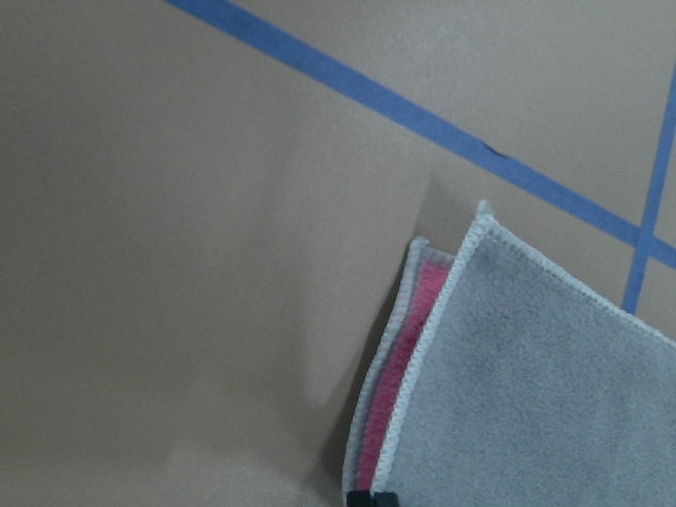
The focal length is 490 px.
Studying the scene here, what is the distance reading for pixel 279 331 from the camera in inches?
6.66

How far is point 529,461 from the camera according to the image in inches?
7.89

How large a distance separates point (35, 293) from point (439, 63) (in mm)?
162

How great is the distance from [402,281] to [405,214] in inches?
1.00

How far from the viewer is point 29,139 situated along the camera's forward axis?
0.14 meters

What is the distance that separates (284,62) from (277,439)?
0.13m

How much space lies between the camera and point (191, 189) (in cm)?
15.8

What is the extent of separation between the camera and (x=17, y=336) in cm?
14.0

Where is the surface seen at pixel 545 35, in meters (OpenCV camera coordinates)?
(0.090, -0.096, 0.212)

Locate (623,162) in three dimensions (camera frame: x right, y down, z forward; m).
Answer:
(0.135, -0.044, 0.232)

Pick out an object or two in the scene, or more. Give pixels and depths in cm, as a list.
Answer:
- towel [529,401]: 19.9 cm

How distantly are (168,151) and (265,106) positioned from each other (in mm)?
36

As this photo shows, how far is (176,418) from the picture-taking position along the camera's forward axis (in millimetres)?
157

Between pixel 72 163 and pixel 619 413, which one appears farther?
pixel 619 413

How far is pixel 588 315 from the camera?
8.26 inches

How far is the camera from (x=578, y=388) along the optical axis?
0.21 metres

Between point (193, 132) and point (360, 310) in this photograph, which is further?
point (360, 310)

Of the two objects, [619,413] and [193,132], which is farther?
[619,413]
